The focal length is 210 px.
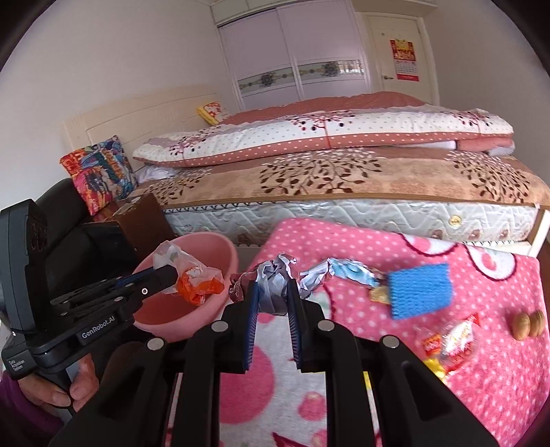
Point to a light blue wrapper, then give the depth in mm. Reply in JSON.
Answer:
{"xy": [351, 272], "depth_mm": 262}

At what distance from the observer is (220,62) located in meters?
1.993

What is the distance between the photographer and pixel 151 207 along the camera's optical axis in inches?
25.57

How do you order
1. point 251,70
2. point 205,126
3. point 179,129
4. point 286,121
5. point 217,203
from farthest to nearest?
1. point 251,70
2. point 205,126
3. point 179,129
4. point 286,121
5. point 217,203

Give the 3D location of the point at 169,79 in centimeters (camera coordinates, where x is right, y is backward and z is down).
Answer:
(-88.7, -129.5, -132.4)

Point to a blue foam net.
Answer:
(419,292)

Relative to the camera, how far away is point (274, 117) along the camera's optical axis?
4.446 feet

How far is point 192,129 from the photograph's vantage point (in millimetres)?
1573

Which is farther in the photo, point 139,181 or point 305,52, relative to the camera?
point 305,52

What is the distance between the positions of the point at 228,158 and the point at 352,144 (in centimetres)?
47.7

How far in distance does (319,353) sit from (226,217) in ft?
2.116

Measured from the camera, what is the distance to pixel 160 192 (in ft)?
2.638

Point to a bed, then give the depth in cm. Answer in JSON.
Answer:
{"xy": [344, 193], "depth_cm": 50.5}

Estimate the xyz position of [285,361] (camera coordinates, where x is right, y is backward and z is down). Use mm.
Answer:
(14, -205, 142)

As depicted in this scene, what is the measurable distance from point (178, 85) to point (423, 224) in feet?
6.636

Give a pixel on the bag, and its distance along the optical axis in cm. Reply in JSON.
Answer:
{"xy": [193, 279], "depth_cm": 18.2}

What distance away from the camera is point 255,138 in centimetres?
74.1

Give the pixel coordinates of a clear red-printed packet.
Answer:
(454, 340)

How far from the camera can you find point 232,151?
781 mm

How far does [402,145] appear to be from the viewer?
596mm

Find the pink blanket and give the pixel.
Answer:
(481,378)

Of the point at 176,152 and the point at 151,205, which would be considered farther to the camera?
the point at 176,152

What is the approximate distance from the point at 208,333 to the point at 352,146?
0.738 meters
